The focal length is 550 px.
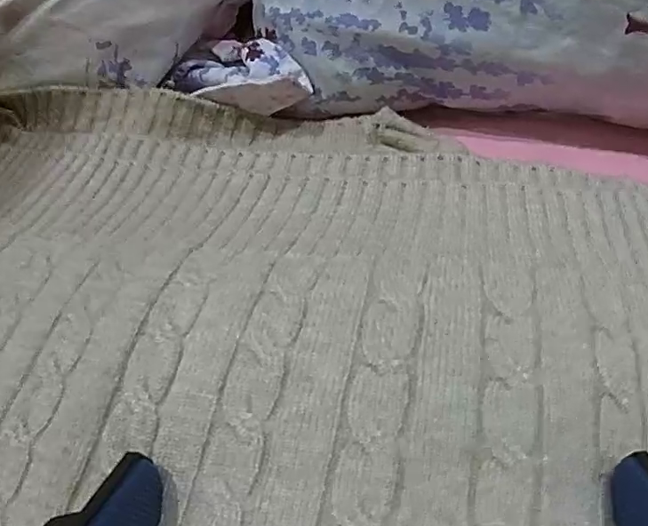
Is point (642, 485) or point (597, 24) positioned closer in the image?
point (642, 485)

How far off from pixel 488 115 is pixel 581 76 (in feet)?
0.144

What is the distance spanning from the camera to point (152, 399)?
11.6cm

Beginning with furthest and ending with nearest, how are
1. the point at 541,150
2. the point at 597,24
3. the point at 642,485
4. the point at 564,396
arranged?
the point at 541,150, the point at 597,24, the point at 564,396, the point at 642,485

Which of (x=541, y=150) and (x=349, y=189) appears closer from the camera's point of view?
(x=349, y=189)

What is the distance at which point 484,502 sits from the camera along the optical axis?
95 millimetres

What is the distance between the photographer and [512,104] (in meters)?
0.199

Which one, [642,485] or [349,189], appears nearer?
[642,485]

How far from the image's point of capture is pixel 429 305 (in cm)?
13.2

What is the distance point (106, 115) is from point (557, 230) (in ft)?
0.579

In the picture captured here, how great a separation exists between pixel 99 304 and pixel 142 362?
0.026 meters

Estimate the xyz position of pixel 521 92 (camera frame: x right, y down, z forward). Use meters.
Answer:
(0.073, -0.066, 0.193)

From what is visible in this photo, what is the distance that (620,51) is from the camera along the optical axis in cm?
16.7

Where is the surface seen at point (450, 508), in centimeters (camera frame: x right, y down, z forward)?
(2.3, 4.6, 9.5)

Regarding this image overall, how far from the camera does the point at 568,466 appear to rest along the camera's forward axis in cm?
9.7

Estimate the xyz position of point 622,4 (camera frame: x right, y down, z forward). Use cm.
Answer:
(10.0, -9.3, 15.6)

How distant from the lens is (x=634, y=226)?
0.492 ft

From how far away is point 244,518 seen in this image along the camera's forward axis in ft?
0.317

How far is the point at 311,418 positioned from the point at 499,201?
0.094 metres

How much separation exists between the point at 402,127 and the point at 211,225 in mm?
80

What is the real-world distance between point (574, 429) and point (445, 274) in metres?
0.053

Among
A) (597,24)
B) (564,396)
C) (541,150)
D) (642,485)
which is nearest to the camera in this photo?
(642,485)

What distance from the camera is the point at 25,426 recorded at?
111mm
